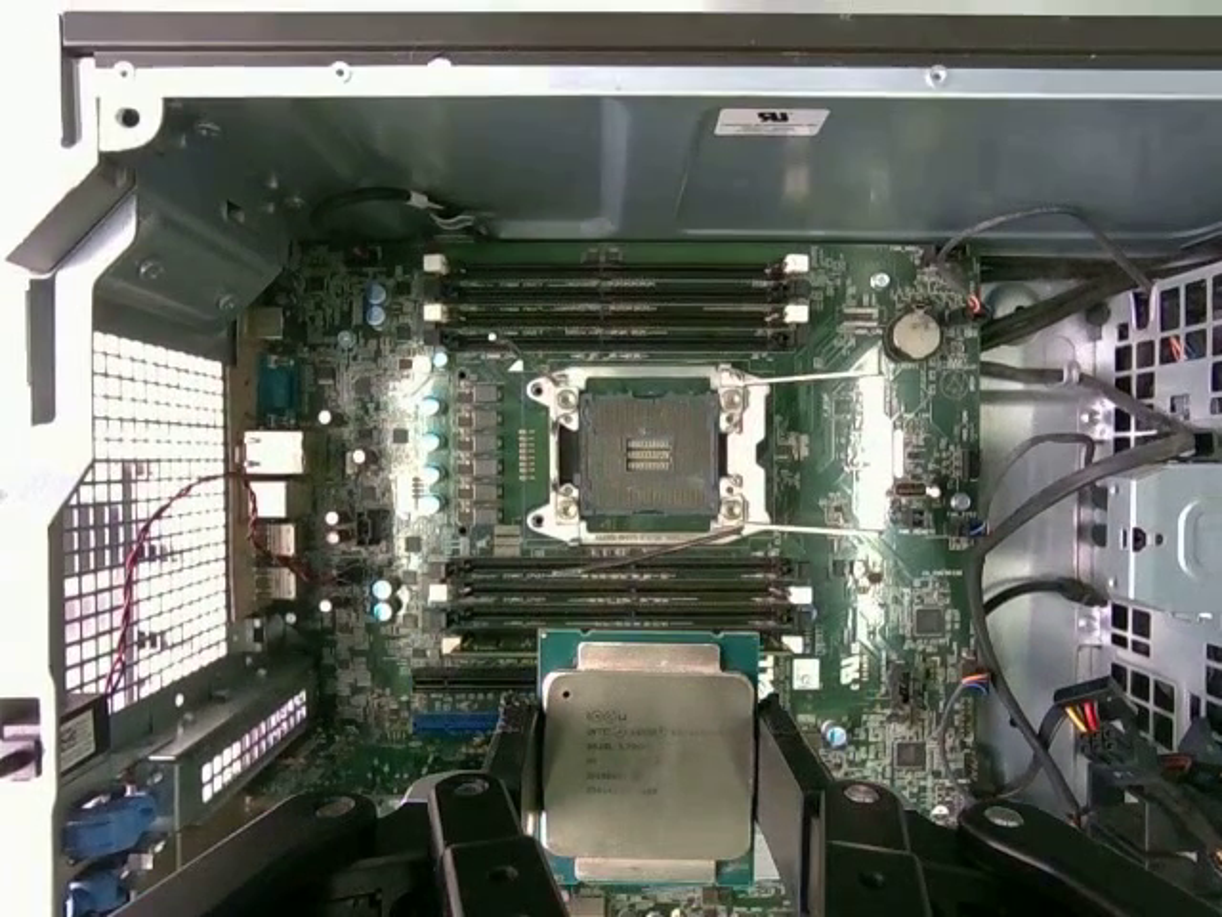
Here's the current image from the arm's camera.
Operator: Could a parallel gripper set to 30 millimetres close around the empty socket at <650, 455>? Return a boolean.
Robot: False
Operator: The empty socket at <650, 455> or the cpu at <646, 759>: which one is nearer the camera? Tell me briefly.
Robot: That would be the cpu.
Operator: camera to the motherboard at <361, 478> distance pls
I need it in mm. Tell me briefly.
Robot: Depth: 326 millimetres.
